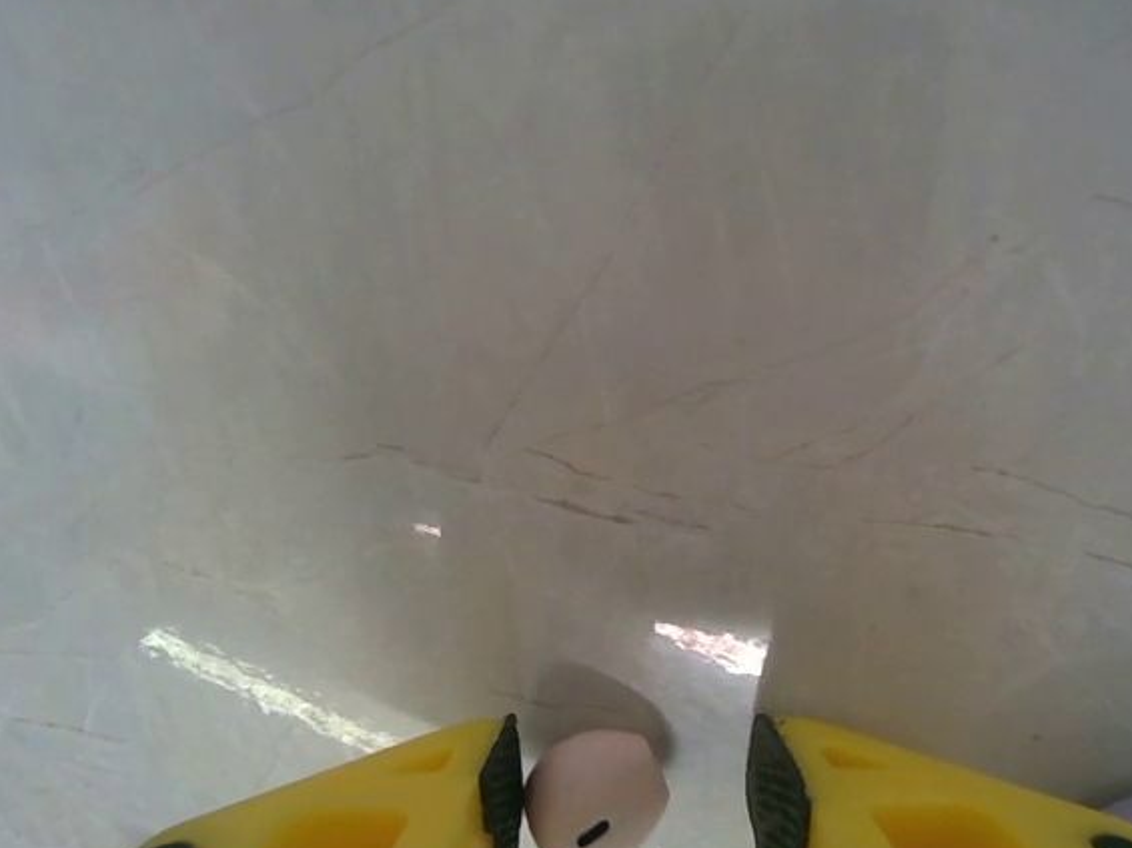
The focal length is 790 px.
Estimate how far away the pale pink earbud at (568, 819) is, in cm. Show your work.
Actual size ≈ 1.4 cm
Edges: (526, 807), (643, 841)
Size in the image = √((643 − 526)² + (841 − 807)²) = 122 px
Distance from the camera = focal length × actual size ÷ size in the image = 790 × 1.4 ÷ 122 = 9.1 cm
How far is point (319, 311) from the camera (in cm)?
7.9
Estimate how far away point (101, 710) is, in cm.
10.7
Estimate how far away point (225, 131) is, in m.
0.074
